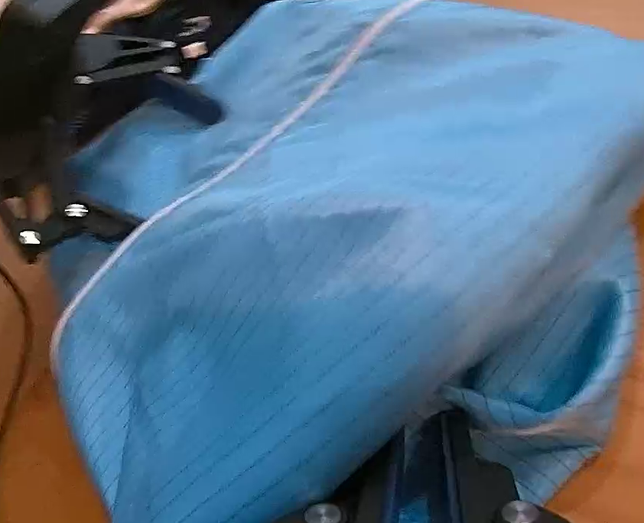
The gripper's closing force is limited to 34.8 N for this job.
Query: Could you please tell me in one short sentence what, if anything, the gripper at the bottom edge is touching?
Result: It is touching a piece of blue fabric.
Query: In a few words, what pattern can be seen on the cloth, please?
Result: Thin dark parallel lines
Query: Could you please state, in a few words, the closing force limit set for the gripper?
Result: 34.8 N
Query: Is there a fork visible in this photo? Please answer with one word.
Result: No
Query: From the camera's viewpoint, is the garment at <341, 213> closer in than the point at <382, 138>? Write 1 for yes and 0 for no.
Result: 1
